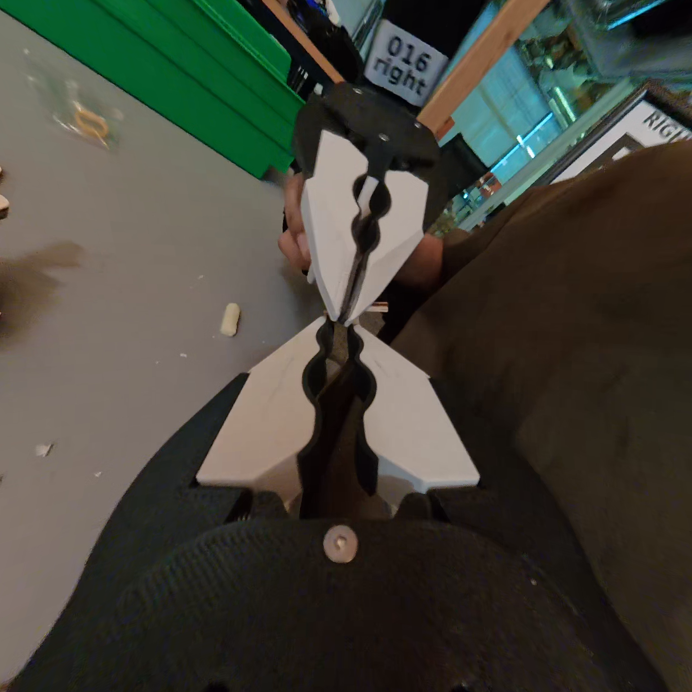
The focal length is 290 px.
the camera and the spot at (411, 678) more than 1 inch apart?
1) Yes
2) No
1
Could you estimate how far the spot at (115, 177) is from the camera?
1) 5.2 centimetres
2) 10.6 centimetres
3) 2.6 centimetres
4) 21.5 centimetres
4
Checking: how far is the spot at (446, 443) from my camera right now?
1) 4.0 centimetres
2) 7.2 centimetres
2
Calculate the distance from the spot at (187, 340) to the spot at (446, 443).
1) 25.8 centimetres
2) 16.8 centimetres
2
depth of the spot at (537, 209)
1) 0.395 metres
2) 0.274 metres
2
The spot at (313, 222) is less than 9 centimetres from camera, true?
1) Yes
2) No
2
